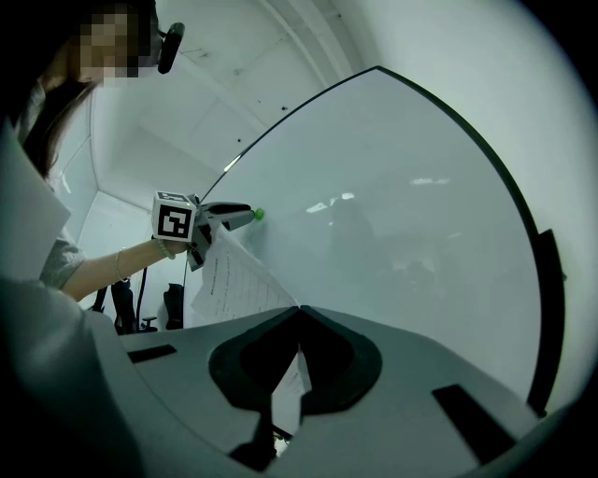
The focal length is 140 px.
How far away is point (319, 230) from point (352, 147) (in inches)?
6.60

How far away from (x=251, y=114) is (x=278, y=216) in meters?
2.44

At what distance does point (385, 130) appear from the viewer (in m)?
0.19

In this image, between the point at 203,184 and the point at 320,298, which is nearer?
the point at 320,298

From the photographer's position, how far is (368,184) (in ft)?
0.62

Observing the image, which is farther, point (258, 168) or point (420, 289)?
point (258, 168)

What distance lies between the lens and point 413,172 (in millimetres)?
153

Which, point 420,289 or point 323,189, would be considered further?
point 323,189

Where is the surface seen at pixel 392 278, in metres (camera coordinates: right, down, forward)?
(0.107, 0.048, 0.143)

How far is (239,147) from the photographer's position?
2.29 metres

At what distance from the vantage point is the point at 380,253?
159 millimetres

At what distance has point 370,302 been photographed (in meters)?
0.15

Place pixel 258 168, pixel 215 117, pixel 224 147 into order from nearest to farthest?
pixel 258 168 → pixel 215 117 → pixel 224 147

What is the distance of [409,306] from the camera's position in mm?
124

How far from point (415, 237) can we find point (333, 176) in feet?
0.53

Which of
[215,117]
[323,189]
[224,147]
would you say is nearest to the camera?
[323,189]

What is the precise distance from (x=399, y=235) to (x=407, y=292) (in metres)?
0.07

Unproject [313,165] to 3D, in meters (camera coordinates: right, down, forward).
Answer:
(0.026, -0.146, 0.269)

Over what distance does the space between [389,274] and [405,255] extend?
0.03 m

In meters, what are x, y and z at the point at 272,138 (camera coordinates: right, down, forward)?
(-0.099, -0.348, 0.431)

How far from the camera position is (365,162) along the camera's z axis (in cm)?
20.1

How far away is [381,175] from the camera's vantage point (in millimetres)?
181

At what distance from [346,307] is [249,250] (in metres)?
0.24
